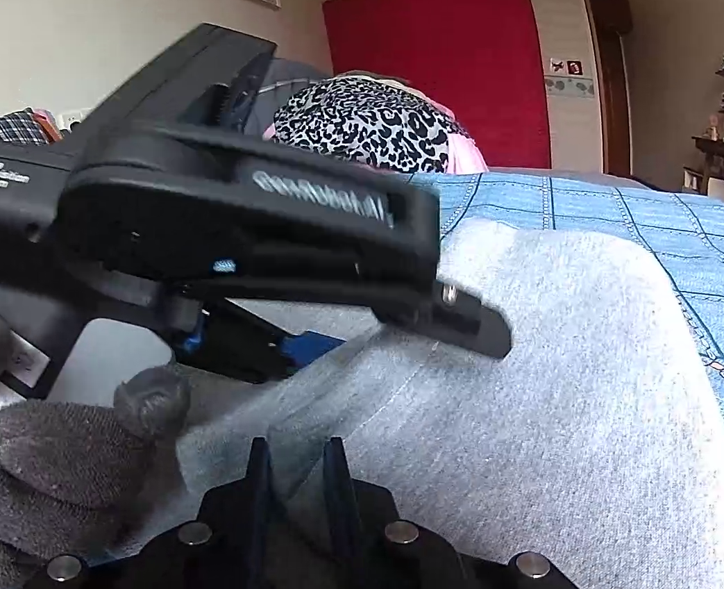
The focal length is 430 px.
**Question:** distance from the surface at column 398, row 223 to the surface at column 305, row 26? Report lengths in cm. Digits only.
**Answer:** 365.6

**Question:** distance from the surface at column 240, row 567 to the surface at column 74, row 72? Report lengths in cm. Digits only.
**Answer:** 165.3

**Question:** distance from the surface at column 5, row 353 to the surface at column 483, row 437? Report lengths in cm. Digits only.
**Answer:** 14.2

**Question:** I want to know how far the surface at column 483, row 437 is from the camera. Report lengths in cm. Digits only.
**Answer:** 12.8

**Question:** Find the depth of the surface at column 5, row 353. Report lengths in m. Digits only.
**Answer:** 0.080

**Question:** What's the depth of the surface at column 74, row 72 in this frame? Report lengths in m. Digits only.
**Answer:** 1.105

